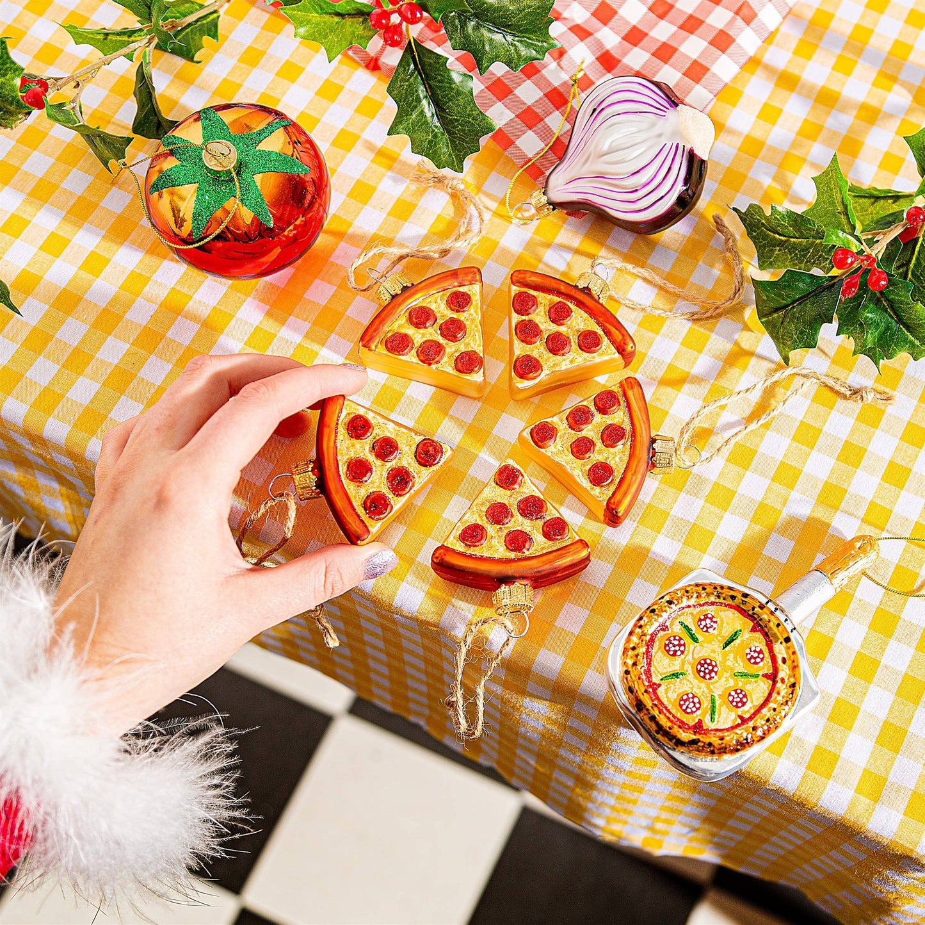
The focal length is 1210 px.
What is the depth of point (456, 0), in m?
0.43
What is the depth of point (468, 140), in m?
0.46
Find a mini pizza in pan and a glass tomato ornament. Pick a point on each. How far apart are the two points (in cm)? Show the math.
Mini pizza in pan: at (710, 671), depth ≈ 42.3 cm
Glass tomato ornament: at (237, 190), depth ≈ 43.9 cm
Offset across the image ≈ 24.0 cm
Depth offset = 43.9 - 42.3 = 1.6 cm
Straight-line distance = √(offset across the image² + depth offset²) = √(24.0² + 1.6²) = 24.1 cm
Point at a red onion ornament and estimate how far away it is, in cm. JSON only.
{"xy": [629, 157], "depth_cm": 46.8}
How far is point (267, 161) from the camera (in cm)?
44.4
